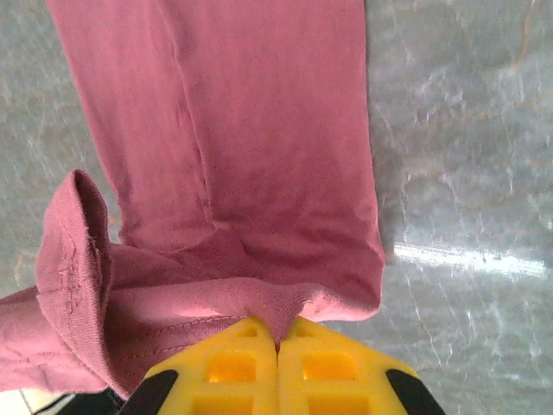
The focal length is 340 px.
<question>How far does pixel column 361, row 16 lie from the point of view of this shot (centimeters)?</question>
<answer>15.3 cm</answer>
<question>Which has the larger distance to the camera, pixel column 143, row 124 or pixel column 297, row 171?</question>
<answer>pixel column 143, row 124</answer>
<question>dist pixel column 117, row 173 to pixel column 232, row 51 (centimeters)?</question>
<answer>14.0 cm</answer>
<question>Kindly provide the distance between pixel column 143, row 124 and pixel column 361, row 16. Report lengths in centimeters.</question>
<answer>15.7 cm</answer>
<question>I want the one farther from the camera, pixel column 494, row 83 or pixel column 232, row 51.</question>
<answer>pixel column 232, row 51</answer>
